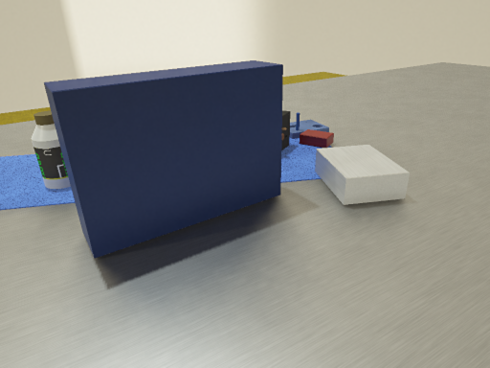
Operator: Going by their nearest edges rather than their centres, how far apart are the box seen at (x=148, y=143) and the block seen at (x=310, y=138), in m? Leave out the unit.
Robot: 0.179
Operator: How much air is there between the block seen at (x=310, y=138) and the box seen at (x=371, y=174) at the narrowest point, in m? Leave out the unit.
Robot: 0.095
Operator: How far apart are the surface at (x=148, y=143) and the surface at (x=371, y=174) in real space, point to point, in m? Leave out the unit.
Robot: 0.273
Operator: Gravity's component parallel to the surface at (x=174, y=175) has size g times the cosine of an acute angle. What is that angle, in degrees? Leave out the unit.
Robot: 0
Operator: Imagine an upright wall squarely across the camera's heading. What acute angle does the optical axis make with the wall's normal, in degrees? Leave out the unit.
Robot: 25
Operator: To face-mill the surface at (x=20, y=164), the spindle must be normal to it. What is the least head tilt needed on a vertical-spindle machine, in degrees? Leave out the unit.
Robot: 0
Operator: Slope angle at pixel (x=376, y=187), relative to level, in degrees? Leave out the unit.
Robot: 90
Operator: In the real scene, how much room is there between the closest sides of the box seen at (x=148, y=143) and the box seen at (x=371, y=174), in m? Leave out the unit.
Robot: 0.071
